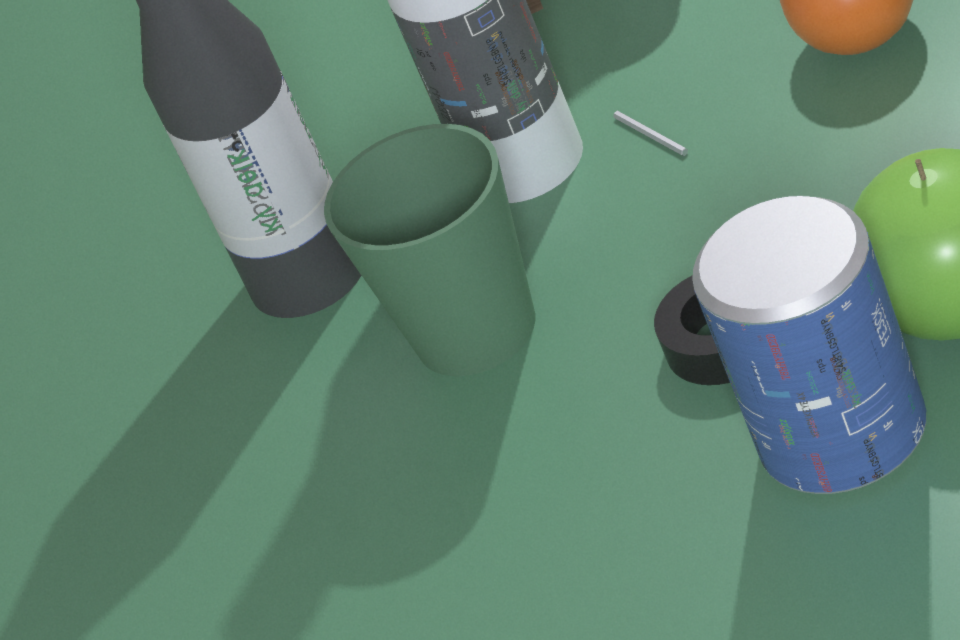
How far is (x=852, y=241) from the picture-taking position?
137.4 cm

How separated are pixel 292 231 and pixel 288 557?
0.171 metres

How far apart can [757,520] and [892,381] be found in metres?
0.085

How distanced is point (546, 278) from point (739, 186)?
10.0cm

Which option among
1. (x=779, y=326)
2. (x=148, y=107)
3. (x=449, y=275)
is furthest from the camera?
(x=148, y=107)

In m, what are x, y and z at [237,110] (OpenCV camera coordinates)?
(-0.111, -0.096, 1.551)

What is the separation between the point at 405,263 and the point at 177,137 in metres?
0.139

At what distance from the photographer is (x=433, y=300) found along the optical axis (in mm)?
1521

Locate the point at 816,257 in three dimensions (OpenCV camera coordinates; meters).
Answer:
(0.136, -0.025, 1.374)

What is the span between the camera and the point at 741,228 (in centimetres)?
140.2

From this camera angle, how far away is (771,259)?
138.2 centimetres

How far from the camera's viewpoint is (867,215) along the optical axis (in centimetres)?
144.5

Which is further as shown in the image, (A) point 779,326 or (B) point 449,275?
(B) point 449,275

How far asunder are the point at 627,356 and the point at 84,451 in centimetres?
26.9

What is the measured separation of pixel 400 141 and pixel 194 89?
9.7 cm

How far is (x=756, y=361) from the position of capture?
1.381 metres

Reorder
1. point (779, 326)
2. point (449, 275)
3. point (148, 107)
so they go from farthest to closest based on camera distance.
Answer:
point (148, 107), point (449, 275), point (779, 326)

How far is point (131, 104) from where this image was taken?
180.7 centimetres

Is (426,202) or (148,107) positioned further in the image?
(148,107)

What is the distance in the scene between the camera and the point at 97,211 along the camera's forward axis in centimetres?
174.7

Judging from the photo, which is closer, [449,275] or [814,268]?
[814,268]

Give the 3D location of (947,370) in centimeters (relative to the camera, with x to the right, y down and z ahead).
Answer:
(20.1, 2.2, 146.3)

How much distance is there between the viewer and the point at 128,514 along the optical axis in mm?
1568
